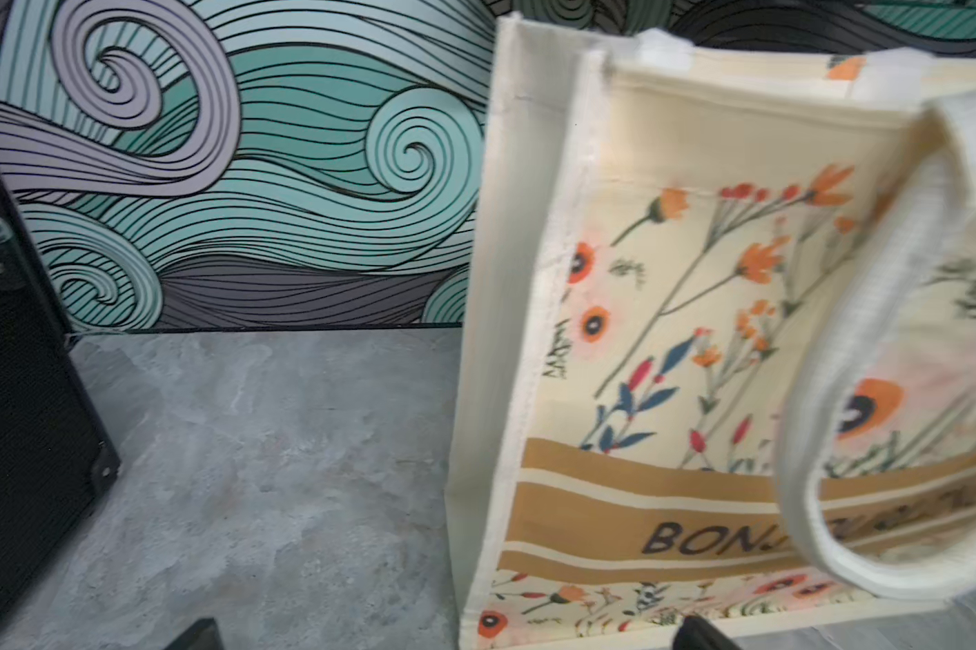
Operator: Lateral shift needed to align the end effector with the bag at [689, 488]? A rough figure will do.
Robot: 12 cm to the right.
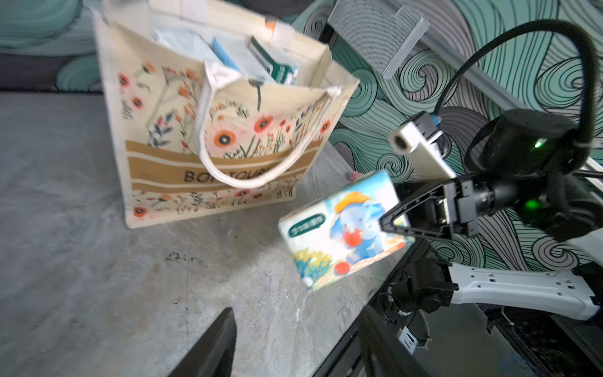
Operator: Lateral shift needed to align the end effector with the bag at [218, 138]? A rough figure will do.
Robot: 10 cm to the left.
